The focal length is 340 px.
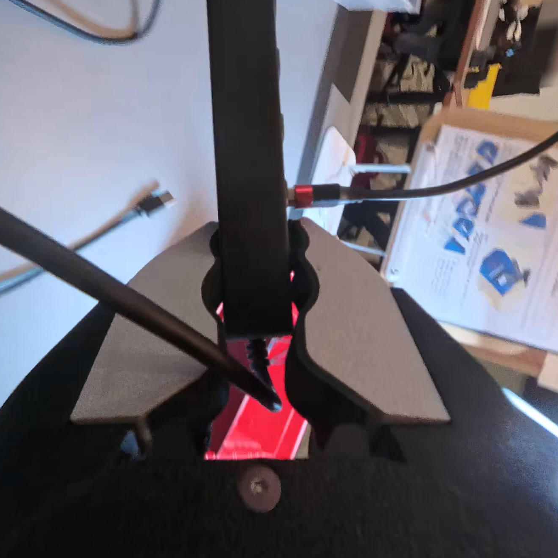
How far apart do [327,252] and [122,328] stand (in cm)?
6.2

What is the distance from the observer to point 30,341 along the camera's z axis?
0.25 meters

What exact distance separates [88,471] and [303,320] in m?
0.05

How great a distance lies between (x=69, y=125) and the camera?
222 millimetres

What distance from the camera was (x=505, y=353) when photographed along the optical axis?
1.755 feet

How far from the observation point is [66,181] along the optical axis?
0.764 ft

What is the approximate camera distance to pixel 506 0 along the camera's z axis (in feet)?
6.46

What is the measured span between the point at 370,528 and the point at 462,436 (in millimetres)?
25

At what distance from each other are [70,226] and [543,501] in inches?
11.14

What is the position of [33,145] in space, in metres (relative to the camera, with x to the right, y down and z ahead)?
(-0.162, -0.089, 0.208)

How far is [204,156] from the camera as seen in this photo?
1.117 ft

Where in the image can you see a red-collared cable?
(316,195)

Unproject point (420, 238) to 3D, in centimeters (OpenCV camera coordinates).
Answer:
(21.1, -6.7, 52.6)

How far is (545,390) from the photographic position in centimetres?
267.8

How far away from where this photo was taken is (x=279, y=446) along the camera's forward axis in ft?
1.79
